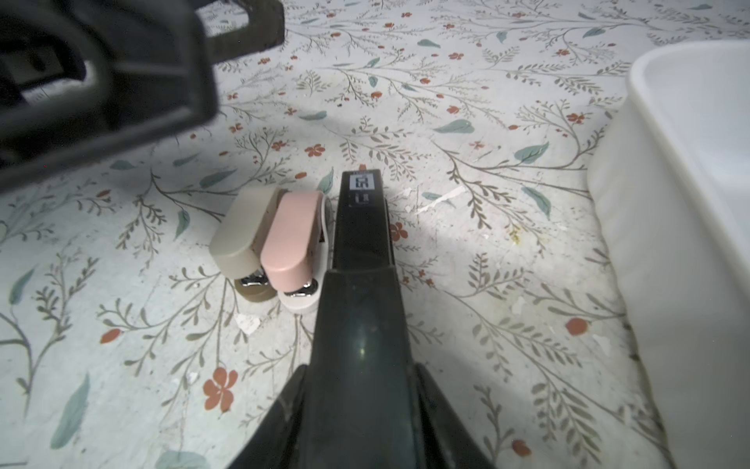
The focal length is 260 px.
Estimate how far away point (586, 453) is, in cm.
10.3
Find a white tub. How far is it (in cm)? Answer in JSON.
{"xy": [670, 163], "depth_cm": 10.0}
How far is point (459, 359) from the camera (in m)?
0.125
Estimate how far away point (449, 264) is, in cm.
15.3
